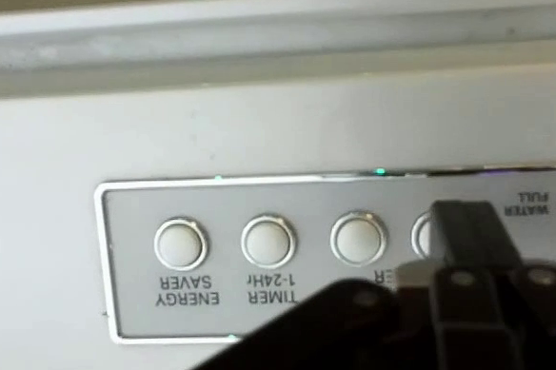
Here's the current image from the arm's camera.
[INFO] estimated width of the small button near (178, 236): 1.5 cm
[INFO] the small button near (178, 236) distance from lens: 20.0 cm
